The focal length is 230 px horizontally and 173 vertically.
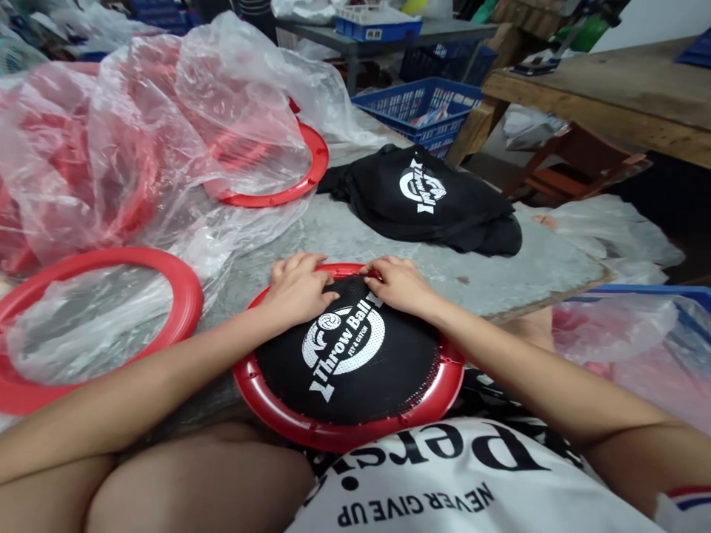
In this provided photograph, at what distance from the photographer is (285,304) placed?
0.868 feet

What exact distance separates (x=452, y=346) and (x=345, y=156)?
0.62 m

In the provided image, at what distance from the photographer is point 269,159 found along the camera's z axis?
515mm

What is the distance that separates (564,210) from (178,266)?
4.158ft

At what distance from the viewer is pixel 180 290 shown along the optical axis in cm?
32.6

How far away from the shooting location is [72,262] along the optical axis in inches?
13.21

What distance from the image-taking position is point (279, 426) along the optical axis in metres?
0.25

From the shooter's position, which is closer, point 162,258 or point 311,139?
point 162,258

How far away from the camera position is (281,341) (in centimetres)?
29.9

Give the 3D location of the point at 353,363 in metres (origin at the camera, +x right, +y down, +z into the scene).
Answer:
(-0.005, 0.158, 0.289)

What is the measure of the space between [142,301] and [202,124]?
1.772 ft

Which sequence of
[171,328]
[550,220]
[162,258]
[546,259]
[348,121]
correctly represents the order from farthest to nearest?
[550,220] > [348,121] > [546,259] > [162,258] > [171,328]

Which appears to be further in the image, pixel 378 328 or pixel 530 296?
pixel 530 296

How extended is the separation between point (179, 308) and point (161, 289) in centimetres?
7.1

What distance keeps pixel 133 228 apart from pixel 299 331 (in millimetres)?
356

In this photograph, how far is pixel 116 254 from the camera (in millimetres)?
346

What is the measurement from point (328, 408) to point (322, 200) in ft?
1.55

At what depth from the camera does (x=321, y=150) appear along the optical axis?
510mm

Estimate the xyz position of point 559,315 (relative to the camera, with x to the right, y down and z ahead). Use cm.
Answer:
(55.3, 17.8, 71.4)

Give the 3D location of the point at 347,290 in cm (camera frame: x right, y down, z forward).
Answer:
(-1.5, 4.9, 35.3)

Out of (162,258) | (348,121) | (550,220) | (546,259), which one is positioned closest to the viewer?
(162,258)

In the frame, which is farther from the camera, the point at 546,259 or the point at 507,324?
the point at 507,324

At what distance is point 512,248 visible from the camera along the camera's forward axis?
442 mm
